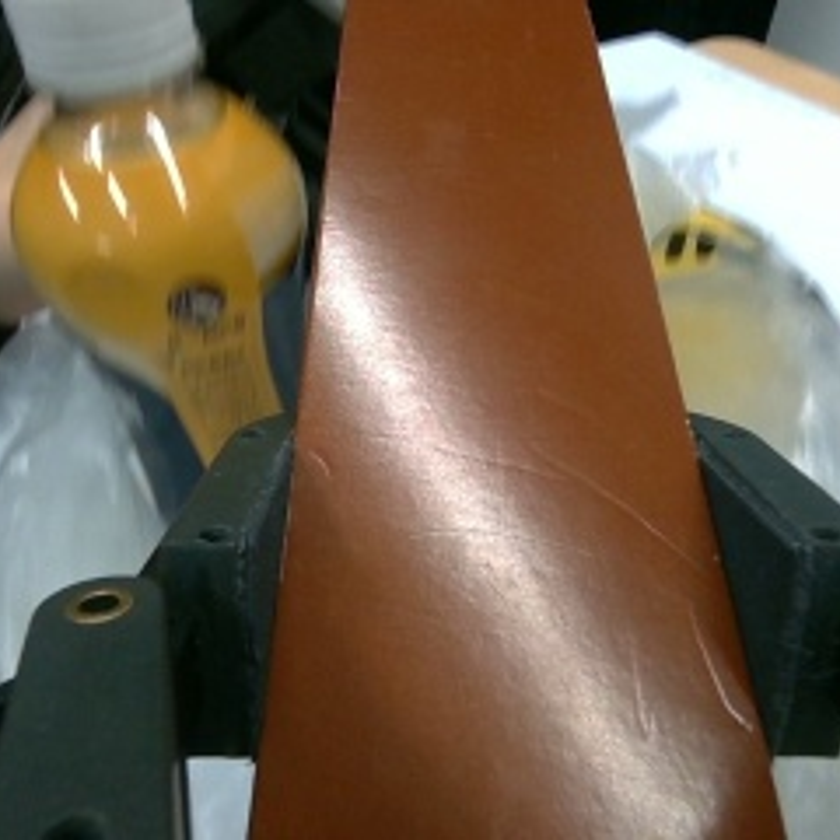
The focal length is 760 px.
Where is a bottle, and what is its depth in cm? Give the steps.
Location: (159, 197)
Edge pixels: (16, 235), (302, 226)
Size in pixels = √((302 − 16)² + (235 − 226)²) = 286 px
Physical size ≈ 5.3 cm
Depth = focal length × physical size / size in pixels = 760 × 5.3 / 286 = 14.1 cm
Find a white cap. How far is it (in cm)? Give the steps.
Location: (99, 47)
Edge pixels: (19, 50), (201, 50)
Size in pixels = 201 − 19 = 182 px
Physical size ≈ 3.0 cm
Depth = focal length × physical size / size in pixels = 760 × 3.0 / 182 = 12.5 cm
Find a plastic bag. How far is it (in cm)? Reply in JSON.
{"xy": [82, 467], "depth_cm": 25.8}
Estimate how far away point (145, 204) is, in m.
0.136
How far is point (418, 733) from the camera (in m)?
0.073
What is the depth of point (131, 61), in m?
0.128
